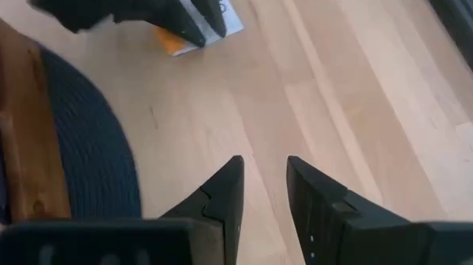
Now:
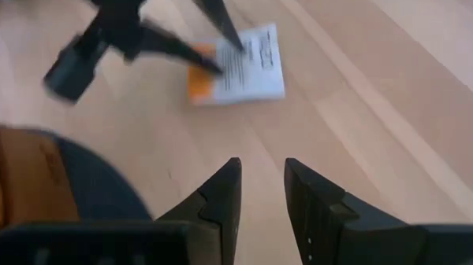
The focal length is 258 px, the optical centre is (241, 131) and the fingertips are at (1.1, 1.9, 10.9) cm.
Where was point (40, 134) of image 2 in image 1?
[28, 39]
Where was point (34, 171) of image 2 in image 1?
[22, 77]
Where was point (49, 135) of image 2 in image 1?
[35, 43]
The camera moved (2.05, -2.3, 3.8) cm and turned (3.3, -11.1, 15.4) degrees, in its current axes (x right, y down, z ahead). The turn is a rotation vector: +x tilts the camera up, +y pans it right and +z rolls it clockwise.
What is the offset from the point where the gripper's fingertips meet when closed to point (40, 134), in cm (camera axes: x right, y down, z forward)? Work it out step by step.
Match in image 1: (28, 39)
Lens distortion: small
Without the rotation = (28, 39) rotated by (-3.3, 11.1, -15.4) degrees = (91, 111)
Shift in x = 91 − 40 = 51 px
Pixels from centre = 91 − 241 = -150 px
Depth = (focal length × move right − pixels from centre × move ahead) ÷ shift = (258 × 2.05 − (-150) × 3.8) ÷ 51 = (528.9 − (-570)) ÷ 51 = 1098.9 ÷ 51 = 21.5 cm
Right of the camera ≈ -17.0 cm
Down from the camera ≈ 0.3 cm
Offset = (right, down, depth) − fingertips = (-17.0, 0.3, 21.5) − (1.1, 1.9, 10.9) = (-18.1, -1.6, 10.6) cm
Between the fingers? no
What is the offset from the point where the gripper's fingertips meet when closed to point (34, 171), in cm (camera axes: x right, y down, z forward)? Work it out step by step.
Match in image 1: (22, 77)
Lens distortion: small
Without the rotation = (22, 77) rotated by (-3.3, 11.1, -15.4) degrees = (93, 144)
Shift in x = 93 − 34 = 59 px
Pixels from centre = 93 − 241 = -148 px
Depth = (focal length × move right − pixels from centre × move ahead) ÷ shift = (258 × 2.05 − (-148) × 3.8) ÷ 59 = (528.9 − (-562.4)) ÷ 59 = 1091.3 ÷ 59 = 18.5 cm
Right of the camera ≈ -15.1 cm
Down from the camera ≈ 3.0 cm
Offset = (right, down, depth) − fingertips = (-15.1, 3.0, 18.5) − (1.1, 1.9, 10.9) = (-16.2, 1.1, 7.6) cm
Between the fingers? no
